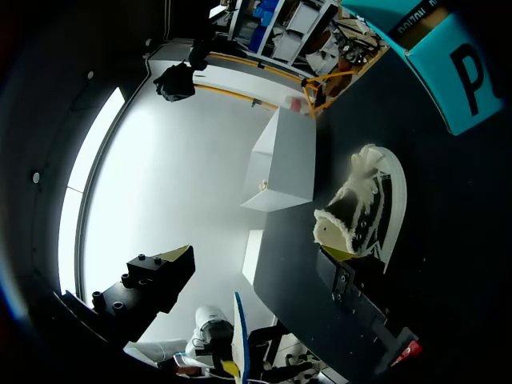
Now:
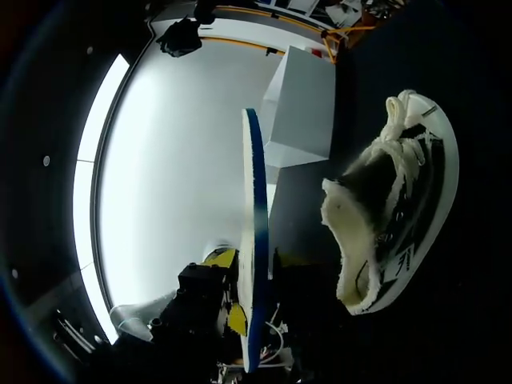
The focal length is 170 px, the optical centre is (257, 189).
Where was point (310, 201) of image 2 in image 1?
[298, 237]
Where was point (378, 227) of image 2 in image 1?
[349, 230]
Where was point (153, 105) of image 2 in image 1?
[145, 145]
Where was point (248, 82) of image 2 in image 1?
[235, 131]
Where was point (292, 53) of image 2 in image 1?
[281, 113]
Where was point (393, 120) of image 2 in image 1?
[356, 169]
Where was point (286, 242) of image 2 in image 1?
[278, 275]
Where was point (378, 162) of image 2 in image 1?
[347, 195]
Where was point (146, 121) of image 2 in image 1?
[137, 160]
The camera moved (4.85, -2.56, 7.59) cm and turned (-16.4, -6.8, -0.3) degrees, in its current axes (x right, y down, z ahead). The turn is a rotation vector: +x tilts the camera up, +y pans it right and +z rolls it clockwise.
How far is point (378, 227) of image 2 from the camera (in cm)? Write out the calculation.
Match in image 1: (349, 230)
Lens distortion: too large to triangulate
Depth by eye ≈ 8.8 cm
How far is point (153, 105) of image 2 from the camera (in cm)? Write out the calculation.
Match in image 1: (145, 145)
Lens distortion: too large to triangulate
Depth by eye ≈ 137.3 cm
